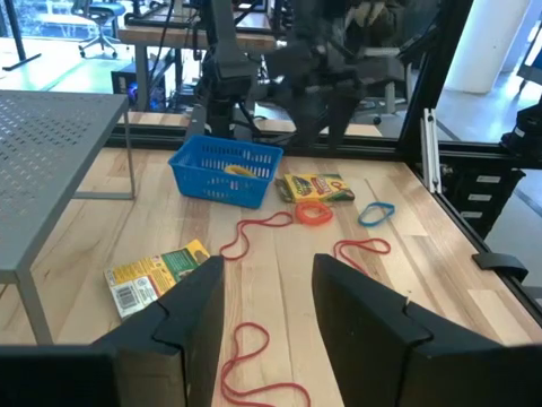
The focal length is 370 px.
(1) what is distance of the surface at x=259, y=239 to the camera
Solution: I'd estimate 19.1 in.
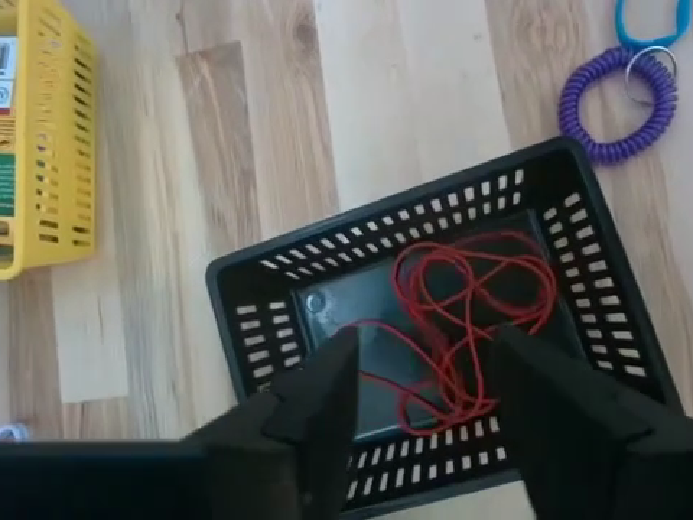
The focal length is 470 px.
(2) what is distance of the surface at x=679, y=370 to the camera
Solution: I'd estimate 7.7 in.
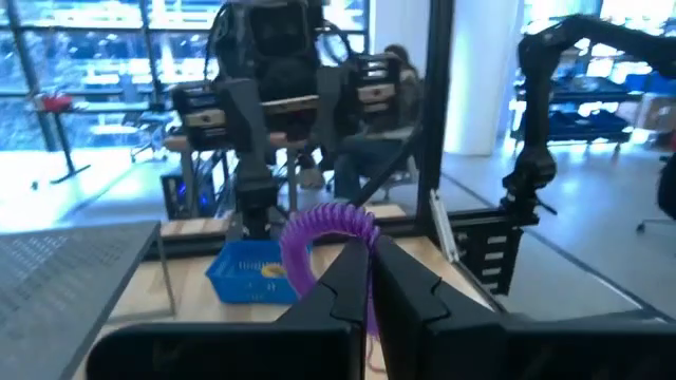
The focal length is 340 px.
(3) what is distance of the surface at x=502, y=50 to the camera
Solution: I'd estimate 151.0 in.
